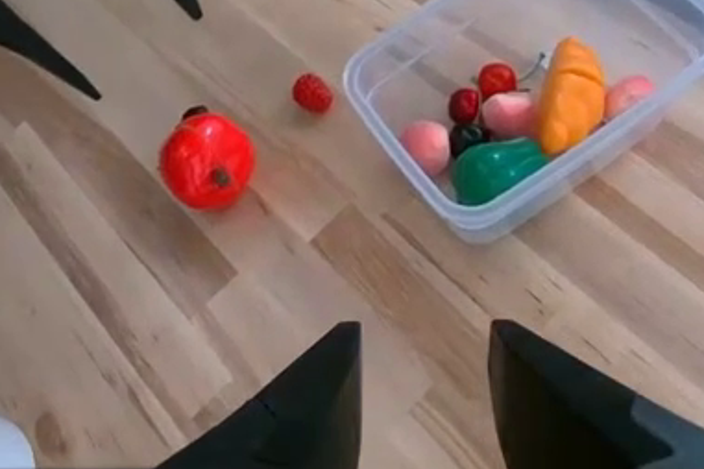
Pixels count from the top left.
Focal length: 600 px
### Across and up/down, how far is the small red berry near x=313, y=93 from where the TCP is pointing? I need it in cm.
left 5.4 cm, up 0.8 cm

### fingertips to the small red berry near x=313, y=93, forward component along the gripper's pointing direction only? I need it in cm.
approximately 31.9 cm

